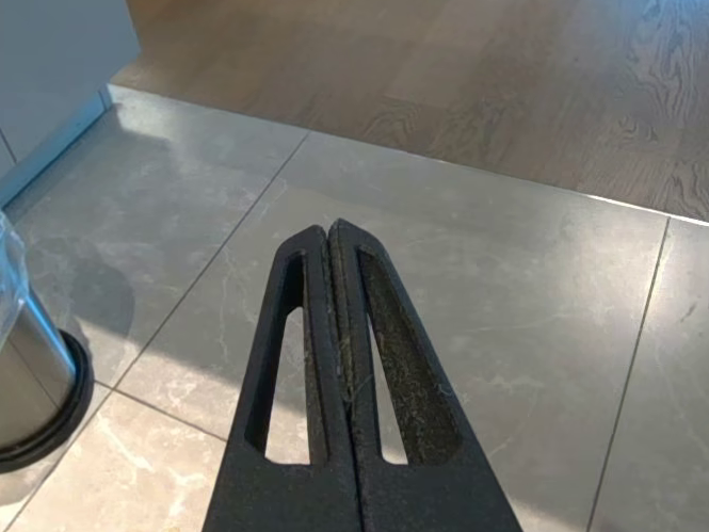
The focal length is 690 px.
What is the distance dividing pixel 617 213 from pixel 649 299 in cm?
16.0

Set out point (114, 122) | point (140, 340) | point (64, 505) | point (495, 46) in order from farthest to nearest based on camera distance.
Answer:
point (495, 46)
point (114, 122)
point (140, 340)
point (64, 505)

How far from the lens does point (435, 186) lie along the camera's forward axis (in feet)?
3.647

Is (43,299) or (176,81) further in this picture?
(176,81)

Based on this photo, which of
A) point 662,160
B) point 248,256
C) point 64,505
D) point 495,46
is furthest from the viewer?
point 495,46

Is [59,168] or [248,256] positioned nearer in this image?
[248,256]

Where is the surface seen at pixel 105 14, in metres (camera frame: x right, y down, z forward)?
(-0.422, -0.424, 1.110)

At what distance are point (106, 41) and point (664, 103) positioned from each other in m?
0.960

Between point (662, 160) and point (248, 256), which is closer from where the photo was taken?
point (248, 256)

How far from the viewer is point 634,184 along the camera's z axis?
1.097 meters

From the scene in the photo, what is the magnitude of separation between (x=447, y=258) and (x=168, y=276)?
411 mm

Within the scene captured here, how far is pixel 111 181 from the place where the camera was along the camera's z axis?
114.2 cm

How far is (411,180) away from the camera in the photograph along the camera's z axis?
112.1cm

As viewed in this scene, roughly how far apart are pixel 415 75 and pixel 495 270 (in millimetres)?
496

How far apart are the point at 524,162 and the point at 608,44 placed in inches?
15.23

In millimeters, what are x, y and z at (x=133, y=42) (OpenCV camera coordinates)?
(-396, -399, 1181)

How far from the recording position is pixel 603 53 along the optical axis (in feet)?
4.368

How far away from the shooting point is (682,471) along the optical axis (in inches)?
31.18

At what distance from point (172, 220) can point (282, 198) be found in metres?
0.181

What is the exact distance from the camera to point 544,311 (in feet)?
3.088

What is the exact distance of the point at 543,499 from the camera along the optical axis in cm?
77.4

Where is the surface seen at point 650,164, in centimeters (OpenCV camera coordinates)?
(45.8, -15.8, 112.8)

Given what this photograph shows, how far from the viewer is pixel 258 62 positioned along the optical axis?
137.0 cm
